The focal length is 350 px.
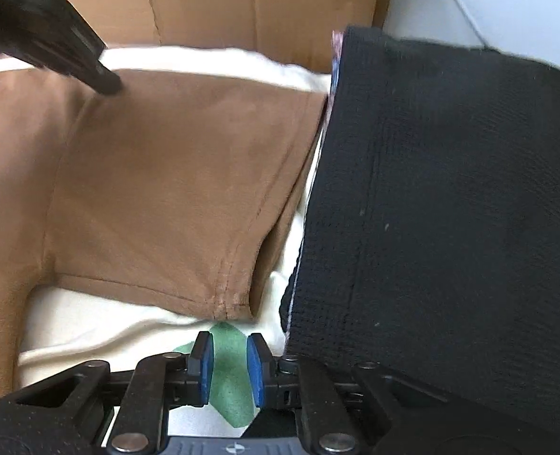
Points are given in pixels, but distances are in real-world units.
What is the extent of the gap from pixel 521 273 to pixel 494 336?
0.026 meters

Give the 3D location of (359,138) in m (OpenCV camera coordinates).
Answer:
(0.032, -0.036, 0.137)

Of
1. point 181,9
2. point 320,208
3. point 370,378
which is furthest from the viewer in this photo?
point 181,9

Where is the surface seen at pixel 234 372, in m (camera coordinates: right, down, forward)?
(-0.021, 0.069, 0.157)

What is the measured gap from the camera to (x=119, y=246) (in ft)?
0.583

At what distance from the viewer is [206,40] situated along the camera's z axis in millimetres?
337

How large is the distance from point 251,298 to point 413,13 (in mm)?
279

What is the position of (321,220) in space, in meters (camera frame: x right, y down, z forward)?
(0.016, -0.003, 0.132)

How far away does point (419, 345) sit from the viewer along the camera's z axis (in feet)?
0.359

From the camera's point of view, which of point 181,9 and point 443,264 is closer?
point 443,264

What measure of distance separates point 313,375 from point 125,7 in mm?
415

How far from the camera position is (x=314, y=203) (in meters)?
0.135

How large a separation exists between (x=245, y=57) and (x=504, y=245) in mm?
261

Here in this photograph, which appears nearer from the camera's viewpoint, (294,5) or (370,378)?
(370,378)

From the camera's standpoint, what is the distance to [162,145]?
0.231 meters

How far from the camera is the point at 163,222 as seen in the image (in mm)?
192

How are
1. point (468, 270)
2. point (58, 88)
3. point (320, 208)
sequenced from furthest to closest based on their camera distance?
point (58, 88) → point (320, 208) → point (468, 270)

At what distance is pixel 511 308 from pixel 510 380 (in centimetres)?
2.5

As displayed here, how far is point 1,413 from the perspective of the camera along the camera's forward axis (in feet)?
0.154

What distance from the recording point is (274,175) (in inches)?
8.72

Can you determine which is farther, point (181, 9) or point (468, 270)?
point (181, 9)

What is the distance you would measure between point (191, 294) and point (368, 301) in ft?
0.289

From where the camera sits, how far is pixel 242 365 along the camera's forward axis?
159 mm
